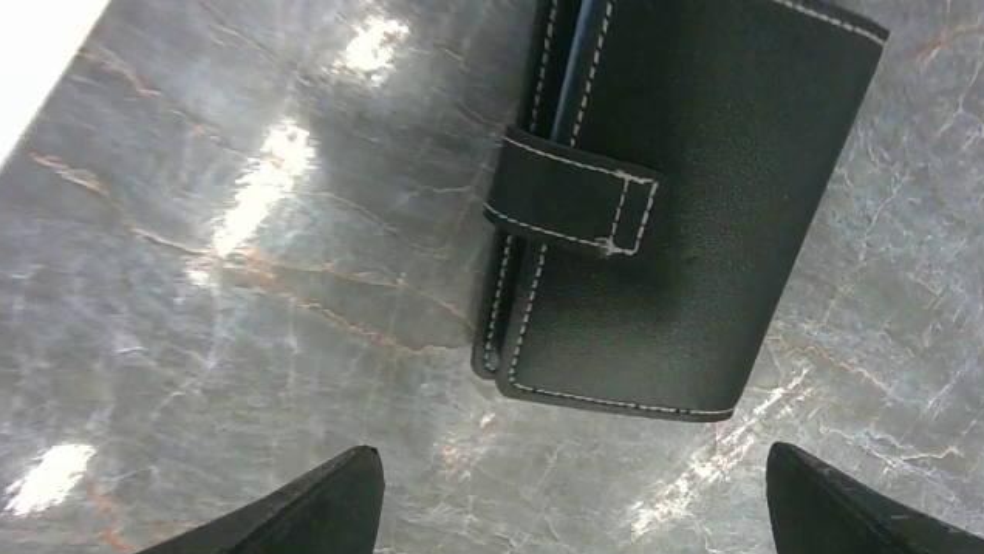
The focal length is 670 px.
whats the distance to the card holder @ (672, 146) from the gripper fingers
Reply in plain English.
My estimate: 0.072 m.
